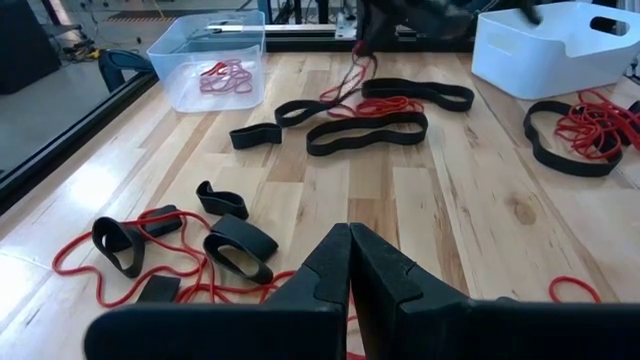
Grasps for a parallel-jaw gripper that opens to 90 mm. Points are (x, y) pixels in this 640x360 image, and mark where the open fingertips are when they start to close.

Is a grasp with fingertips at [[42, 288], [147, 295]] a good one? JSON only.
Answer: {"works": false, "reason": "misses"}

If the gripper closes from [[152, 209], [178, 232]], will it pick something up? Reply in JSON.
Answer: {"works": true}

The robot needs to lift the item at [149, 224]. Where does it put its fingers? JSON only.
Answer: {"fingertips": [[102, 271], [186, 205]]}

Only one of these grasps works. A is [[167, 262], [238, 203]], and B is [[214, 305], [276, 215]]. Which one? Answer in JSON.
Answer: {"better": "B", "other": "slips"}

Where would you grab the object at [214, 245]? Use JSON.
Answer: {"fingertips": [[214, 284], [267, 227]]}

